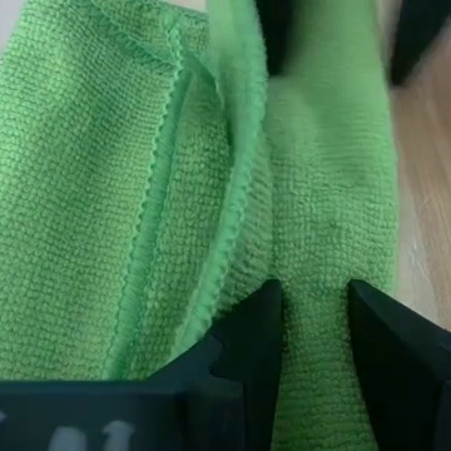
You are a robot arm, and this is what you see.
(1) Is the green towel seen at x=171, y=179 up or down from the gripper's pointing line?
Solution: up
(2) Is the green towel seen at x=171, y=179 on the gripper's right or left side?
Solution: left
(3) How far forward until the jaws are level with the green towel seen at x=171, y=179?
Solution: about 0.014m
